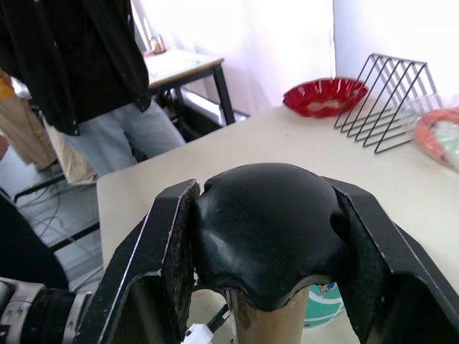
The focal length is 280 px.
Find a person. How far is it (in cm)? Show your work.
Location: (79, 71)
Edges: (32, 96), (141, 53)
Apparent size = √((141 - 32)² + (96 - 53)²) = 117 px
Actual size ≈ 39.6 cm
Depth = focal length × actual size / apparent size = 280 × 39.6 / 117 = 94.8 cm
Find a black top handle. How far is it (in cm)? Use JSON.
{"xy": [269, 229], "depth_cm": 6.5}
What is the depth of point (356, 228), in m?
0.07
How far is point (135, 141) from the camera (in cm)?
119.4
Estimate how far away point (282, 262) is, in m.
0.06
